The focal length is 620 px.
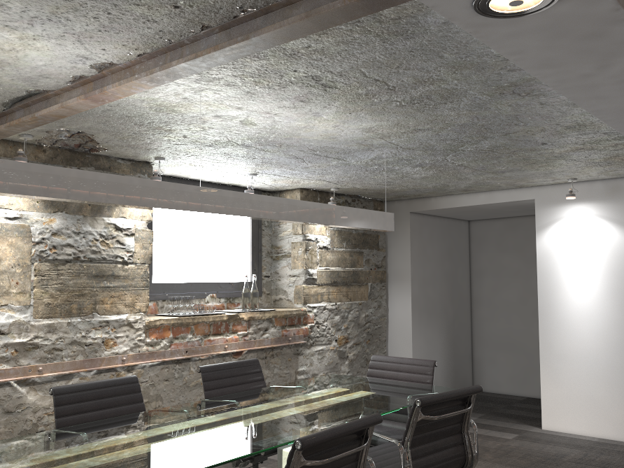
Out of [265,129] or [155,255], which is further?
[155,255]

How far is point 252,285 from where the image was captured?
16.8ft

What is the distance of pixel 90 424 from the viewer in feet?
8.83

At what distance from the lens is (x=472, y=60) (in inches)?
91.9

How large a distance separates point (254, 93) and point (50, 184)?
3.20ft

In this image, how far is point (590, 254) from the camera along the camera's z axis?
17.3 ft

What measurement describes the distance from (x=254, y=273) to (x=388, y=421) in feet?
6.95

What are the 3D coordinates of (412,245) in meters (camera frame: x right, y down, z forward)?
(1.04, 0.12, 6.43)

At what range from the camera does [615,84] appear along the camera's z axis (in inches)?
86.3

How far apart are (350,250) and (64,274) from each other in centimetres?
297

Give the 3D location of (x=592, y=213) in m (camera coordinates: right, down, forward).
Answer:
(2.38, -0.18, 5.28)

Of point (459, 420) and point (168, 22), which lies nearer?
point (168, 22)

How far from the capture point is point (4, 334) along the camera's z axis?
11.4 ft

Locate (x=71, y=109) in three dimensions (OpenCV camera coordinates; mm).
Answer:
(-1017, -527, 2618)

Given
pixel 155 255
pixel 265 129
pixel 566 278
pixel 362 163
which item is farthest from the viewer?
pixel 566 278

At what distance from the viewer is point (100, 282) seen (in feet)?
13.0

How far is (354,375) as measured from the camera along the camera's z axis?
598cm

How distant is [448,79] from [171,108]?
1294 mm

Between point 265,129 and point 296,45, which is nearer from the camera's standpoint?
point 296,45

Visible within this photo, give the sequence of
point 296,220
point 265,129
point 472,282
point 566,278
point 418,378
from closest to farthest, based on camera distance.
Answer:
point 296,220 → point 265,129 → point 418,378 → point 566,278 → point 472,282

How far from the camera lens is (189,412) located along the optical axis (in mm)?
2935

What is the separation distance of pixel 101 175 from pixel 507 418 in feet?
15.9

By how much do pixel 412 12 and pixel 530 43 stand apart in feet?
1.20
